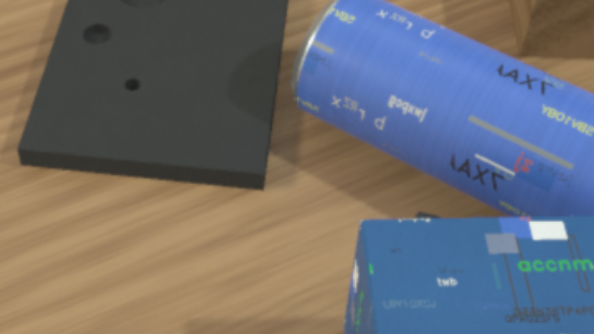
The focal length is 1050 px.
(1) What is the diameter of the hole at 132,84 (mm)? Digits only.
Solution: 7
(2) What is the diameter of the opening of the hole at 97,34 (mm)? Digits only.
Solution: 12
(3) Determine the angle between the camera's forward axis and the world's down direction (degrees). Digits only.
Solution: 38
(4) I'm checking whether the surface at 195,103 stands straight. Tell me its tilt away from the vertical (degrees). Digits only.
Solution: 90
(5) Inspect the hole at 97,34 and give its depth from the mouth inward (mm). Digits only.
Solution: 5
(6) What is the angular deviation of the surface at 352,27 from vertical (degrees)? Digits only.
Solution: 74
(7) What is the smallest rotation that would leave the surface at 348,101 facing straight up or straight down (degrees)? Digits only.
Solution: 75
